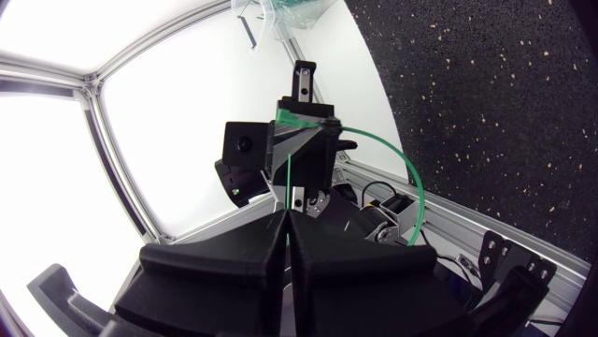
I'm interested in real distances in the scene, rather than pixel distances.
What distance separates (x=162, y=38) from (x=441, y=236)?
3.196 feet

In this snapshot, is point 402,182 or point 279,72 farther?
point 279,72

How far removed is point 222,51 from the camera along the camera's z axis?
2.087ft

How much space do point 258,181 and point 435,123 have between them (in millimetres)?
285

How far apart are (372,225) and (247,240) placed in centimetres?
36.9

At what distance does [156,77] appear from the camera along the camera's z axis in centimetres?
59.5

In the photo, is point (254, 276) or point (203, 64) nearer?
point (254, 276)

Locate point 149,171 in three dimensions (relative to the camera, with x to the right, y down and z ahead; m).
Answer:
(-0.509, 0.050, 0.644)

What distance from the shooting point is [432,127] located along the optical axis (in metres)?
0.29

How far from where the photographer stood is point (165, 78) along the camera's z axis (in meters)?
0.60

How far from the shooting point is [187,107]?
64.4 centimetres

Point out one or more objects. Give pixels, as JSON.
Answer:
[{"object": "thin green strand", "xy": [289, 176]}]

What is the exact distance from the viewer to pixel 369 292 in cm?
3.5

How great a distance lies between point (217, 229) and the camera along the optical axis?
0.70 m

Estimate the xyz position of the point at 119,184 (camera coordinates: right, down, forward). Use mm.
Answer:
(-615, 97, 578)

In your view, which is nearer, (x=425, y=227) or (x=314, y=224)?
(x=314, y=224)

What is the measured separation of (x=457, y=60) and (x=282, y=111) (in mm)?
254

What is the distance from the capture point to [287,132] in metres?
0.14
